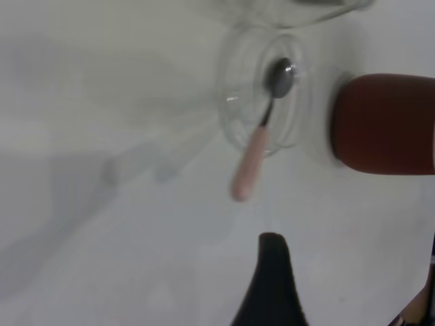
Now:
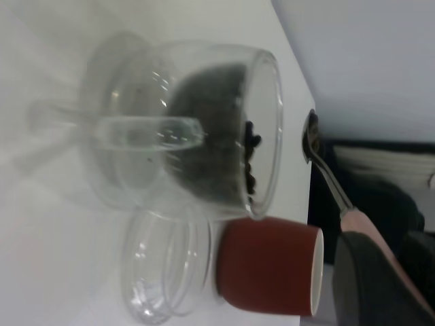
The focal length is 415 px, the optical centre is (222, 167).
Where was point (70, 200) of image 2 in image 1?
out of view
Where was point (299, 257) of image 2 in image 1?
[423, 106]
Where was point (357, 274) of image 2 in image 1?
on the gripper
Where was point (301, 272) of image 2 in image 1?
[425, 122]
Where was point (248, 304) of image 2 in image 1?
[365, 161]
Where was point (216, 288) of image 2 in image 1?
[332, 147]
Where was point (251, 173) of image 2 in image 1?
out of view
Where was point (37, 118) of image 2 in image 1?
out of view
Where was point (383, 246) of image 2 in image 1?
on the gripper
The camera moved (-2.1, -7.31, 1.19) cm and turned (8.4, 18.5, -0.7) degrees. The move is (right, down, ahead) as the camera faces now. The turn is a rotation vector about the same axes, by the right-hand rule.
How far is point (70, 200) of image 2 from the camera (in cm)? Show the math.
Same point in image 1: out of view, so can't triangulate
Estimated depth ≈ 19.9 cm
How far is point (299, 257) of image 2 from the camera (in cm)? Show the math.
Same point in image 1: (423, 106)
Lens distortion: small
Without the rotation = (423, 106) rotated by (-8.4, -18.5, 0.7) degrees = (274, 172)
Shift in y = 172 - 257 = -85 px
Pixels from centre = 172 - 167 = 5 px
Depth = (focal length * move down - pixels from centre * move ahead) / shift = (415 * (-7.31) - 5 * 1.19) / (-85) = (-3033.65 - 5.95) / (-85) = -3039.6 / (-85) = 35.8 cm
